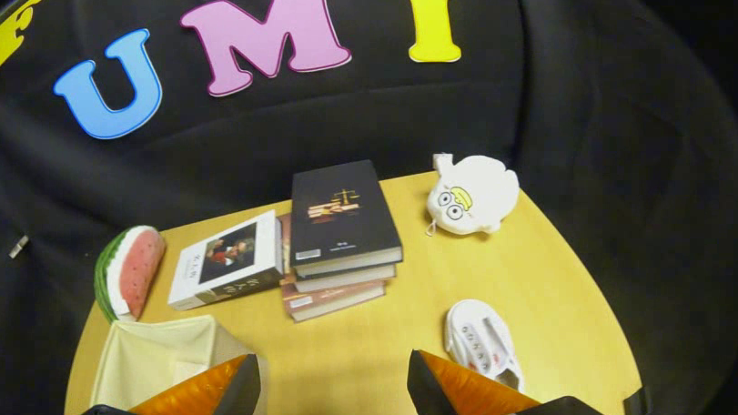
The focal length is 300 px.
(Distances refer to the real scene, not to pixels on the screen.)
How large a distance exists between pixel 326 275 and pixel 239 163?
0.50m

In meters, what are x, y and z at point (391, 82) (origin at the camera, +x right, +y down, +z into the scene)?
(0.067, -0.379, 0.722)

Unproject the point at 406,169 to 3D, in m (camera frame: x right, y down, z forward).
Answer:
(0.115, -0.133, 0.902)

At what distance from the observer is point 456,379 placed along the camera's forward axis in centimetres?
10.2

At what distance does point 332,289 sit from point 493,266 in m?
0.29

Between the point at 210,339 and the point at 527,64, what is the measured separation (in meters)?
1.10

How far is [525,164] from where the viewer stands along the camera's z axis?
994mm

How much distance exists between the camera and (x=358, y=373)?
36.6 centimetres

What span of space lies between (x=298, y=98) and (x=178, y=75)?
0.31 m

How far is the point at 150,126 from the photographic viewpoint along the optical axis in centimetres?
59.9

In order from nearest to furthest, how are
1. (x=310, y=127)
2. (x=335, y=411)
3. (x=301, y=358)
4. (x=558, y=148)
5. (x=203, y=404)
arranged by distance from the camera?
(x=203, y=404) → (x=335, y=411) → (x=301, y=358) → (x=310, y=127) → (x=558, y=148)

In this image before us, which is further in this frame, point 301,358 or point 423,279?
point 423,279

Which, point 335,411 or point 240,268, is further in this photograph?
point 240,268

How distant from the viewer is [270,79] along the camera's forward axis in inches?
24.99

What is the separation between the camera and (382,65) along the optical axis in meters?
0.69

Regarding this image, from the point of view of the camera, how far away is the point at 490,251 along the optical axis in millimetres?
539

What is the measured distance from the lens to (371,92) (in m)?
0.73

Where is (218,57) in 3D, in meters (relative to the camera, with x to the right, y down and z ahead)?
(-0.331, -0.419, 0.553)

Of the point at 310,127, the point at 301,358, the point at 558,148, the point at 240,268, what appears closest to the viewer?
the point at 301,358

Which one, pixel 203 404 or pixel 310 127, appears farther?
pixel 310 127

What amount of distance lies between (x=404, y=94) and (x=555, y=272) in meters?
0.61

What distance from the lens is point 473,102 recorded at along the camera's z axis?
0.82 m

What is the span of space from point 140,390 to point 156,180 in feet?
2.16
